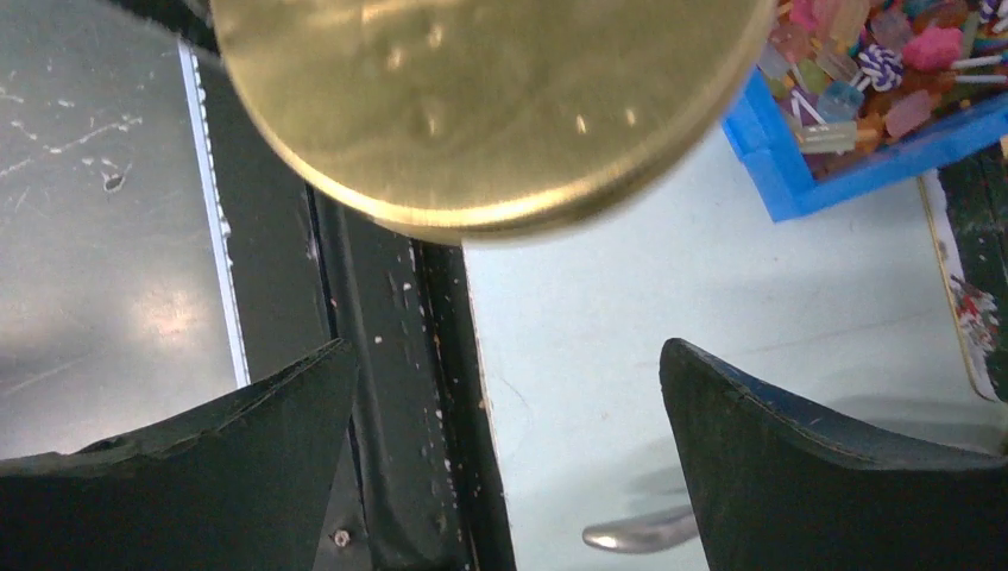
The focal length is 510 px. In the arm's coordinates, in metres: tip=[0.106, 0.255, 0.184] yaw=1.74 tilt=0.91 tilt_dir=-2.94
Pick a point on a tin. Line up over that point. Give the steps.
Tin: at (476, 96)
Going straight down, the gripper lands at: (523, 320)
Error right in the image ~ 0.002 m
Error up in the image ~ 0.041 m
Image right, in the arm's axes = (cos(yaw), sin(yaw)) = (cos(1.74), sin(1.74)) = (-0.168, 0.986)
Image up, in the arm's axes = (-sin(yaw), cos(yaw)) = (-0.986, -0.168)
Move = error right * image right + error up * image up = 0.002 * (-0.168, 0.986) + 0.041 * (-0.986, -0.168) = (-0.041, -0.005) m
New position = tip + move = (0.106, 0.255) + (-0.041, -0.005) = (0.065, 0.250) m
Distance to move = sqrt((-0.041)**2 + (-0.005)**2) = 0.041 m
Lined up to begin with (within 0.02 m)? 0.041 >= 0.02, so no
